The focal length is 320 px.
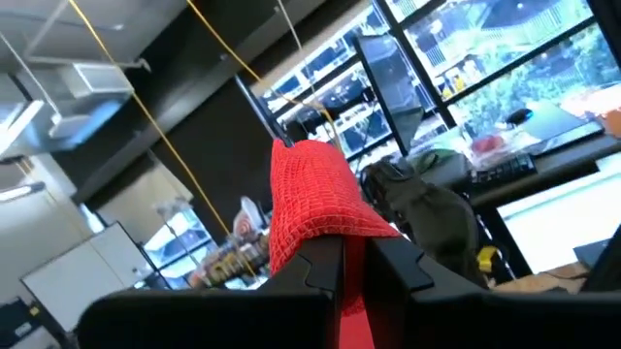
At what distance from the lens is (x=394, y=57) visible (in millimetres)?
1209

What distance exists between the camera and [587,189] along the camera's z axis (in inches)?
87.82

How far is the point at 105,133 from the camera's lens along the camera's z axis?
13.536ft

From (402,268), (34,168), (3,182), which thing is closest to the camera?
(402,268)

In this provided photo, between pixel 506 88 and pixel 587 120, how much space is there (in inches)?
96.28

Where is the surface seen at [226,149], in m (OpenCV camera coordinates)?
(-1.014, -0.329, 3.665)

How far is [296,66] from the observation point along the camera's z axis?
3380mm

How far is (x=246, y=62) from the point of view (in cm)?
345.4

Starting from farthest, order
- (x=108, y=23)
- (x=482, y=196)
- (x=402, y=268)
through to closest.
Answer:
1. (x=108, y=23)
2. (x=482, y=196)
3. (x=402, y=268)

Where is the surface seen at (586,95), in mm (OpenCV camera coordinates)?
(2460, -743, 2789)

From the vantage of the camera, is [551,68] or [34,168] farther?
[34,168]

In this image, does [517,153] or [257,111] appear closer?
[517,153]

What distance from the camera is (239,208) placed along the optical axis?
3748mm

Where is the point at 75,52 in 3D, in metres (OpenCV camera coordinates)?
(-2.335, -1.227, 3.036)

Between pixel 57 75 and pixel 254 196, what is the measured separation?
2249 millimetres

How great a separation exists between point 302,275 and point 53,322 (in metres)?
3.705

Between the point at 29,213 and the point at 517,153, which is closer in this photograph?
the point at 517,153

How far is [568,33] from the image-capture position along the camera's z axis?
2.710 meters

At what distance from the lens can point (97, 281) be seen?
4.065 meters

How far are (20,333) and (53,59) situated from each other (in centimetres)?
235.9

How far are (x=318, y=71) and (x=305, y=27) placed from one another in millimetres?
457

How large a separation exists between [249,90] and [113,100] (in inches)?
60.17

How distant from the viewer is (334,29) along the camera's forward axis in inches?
125.17
